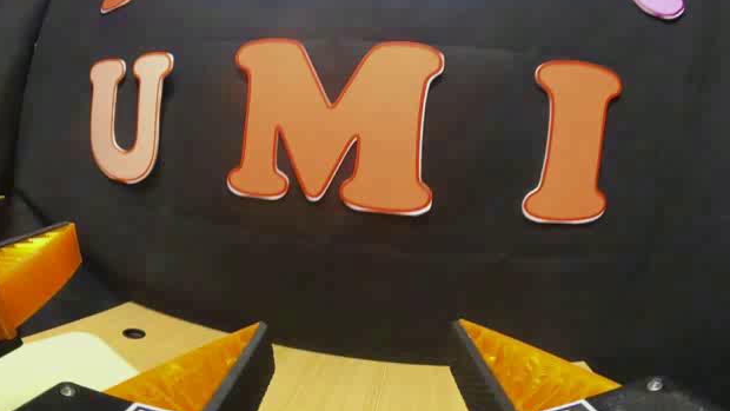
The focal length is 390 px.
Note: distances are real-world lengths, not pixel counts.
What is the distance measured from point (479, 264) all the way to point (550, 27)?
47.0cm

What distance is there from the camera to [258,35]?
0.600 m

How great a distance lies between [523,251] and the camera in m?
0.599

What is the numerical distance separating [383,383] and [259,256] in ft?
1.176

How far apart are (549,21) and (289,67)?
459 mm

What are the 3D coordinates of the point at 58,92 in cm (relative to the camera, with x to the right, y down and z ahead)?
(-79.7, -29.9, 69.7)

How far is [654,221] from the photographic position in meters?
0.541

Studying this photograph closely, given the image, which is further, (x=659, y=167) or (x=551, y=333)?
(x=551, y=333)

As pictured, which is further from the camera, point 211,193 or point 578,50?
point 211,193

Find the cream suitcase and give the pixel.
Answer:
[41, 368]

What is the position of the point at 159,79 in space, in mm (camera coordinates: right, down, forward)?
(-417, -276, 643)

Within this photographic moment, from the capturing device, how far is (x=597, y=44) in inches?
19.70

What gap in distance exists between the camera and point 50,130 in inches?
28.22

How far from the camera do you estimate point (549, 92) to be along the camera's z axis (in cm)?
53.5

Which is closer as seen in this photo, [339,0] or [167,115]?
[339,0]

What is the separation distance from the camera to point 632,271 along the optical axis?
0.567 meters

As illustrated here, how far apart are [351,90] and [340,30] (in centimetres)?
12.5

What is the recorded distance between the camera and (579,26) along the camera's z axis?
50.0 cm
